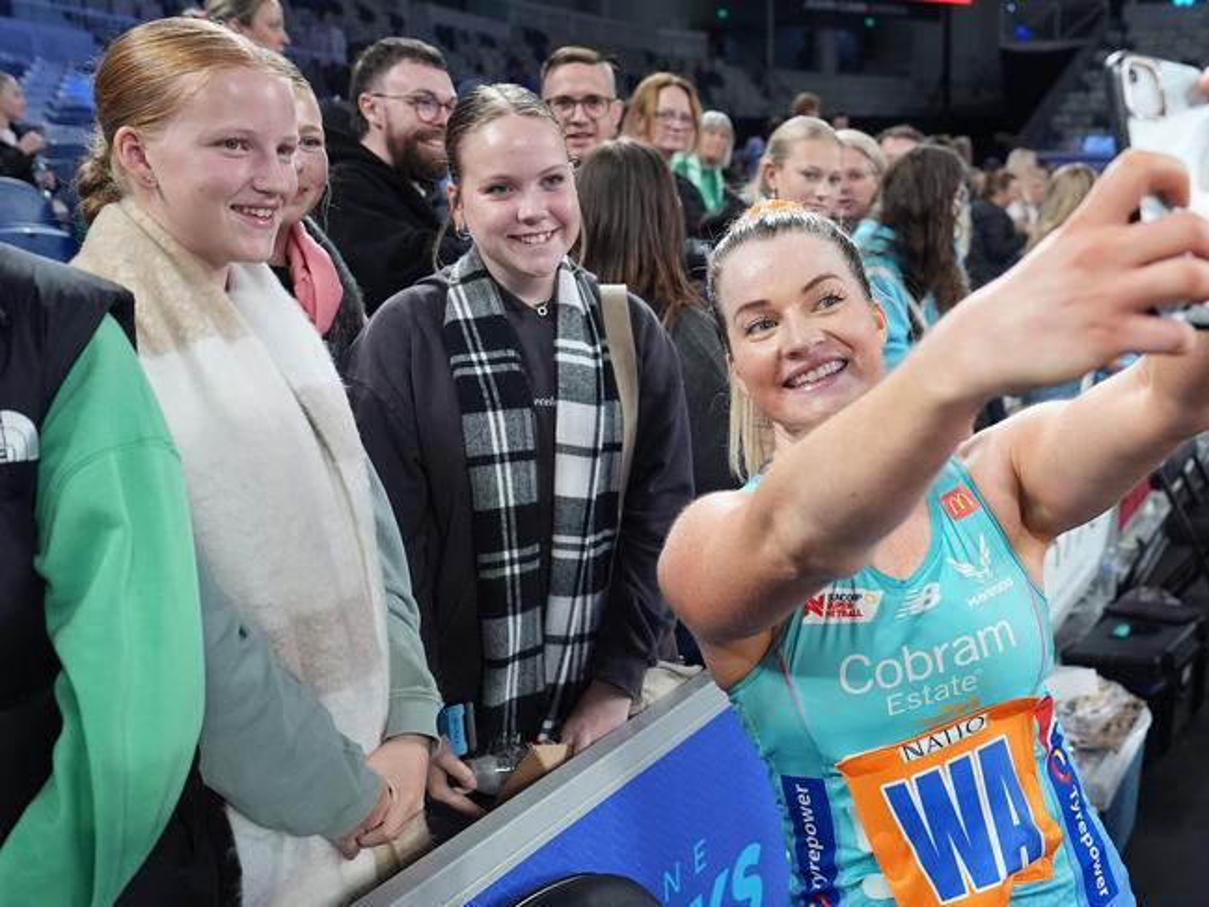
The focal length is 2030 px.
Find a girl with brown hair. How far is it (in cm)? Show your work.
Pixel: (524, 453)
Opposite edges: (496, 90), (546, 738)
Apparent size = √((546 - 496)² + (738 - 90)²) = 650 px
Physical size ≈ 80.5 cm
Depth = focal length × physical size / apparent size = 2030 × 80.5 / 650 = 251.4 cm
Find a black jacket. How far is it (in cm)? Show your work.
Pixel: (442, 490)
Opposite edges: (356, 345), (669, 639)
Apparent size = √((669 - 356)² + (639 - 345)²) = 429 px
Physical size ≈ 52.7 cm
Depth = focal length × physical size / apparent size = 2030 × 52.7 / 429 = 249.4 cm
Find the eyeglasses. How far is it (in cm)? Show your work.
Pixel: (423, 105)
Opposite edges: (369, 94), (451, 110)
Apparent size = √((451 - 369)² + (110 - 94)²) = 84 px
Physical size ≈ 13.0 cm
Depth = focal length × physical size / apparent size = 2030 × 13.0 / 84 = 314.2 cm
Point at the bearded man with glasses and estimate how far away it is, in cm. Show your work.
Pixel: (393, 168)
Opposite edges: (380, 304), (405, 38)
Apparent size = √((405 - 380)² + (304 - 38)²) = 267 px
Physical size ≈ 40.7 cm
Depth = focal length × physical size / apparent size = 2030 × 40.7 / 267 = 309.4 cm
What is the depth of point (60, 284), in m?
1.824
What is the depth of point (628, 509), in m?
2.589
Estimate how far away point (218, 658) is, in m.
1.926
